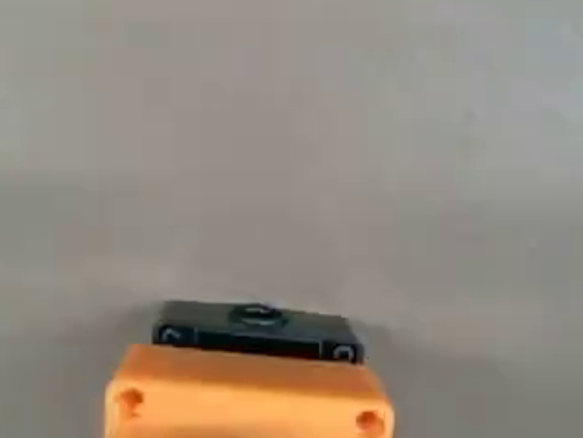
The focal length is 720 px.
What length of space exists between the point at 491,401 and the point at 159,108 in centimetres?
16.5

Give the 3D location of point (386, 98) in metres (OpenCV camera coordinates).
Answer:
(0.033, -0.042, 0.260)

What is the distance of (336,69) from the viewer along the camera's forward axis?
0.845ft

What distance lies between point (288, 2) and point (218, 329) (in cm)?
11.5

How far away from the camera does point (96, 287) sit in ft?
0.853

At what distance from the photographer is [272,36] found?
0.837ft

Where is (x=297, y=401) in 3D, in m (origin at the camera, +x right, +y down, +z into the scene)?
(0.002, 0.049, 0.190)

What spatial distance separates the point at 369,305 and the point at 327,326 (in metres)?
0.022

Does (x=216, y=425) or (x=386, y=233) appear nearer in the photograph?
(x=216, y=425)

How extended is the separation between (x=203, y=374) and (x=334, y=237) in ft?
0.282

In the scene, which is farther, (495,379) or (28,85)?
(495,379)

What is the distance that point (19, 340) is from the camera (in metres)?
0.260

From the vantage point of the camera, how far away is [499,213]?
0.266 m

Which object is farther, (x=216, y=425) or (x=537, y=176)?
(x=537, y=176)

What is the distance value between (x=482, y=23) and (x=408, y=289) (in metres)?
0.097

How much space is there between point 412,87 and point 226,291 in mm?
99

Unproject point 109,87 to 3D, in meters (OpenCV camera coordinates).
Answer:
(-0.065, -0.046, 0.253)

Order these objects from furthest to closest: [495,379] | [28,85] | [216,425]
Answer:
[495,379], [28,85], [216,425]

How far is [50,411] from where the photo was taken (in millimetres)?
263

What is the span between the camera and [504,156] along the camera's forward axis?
0.867ft

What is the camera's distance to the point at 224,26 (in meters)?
0.254

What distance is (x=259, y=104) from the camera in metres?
0.257

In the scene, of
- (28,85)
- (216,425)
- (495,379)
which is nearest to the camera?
(216,425)
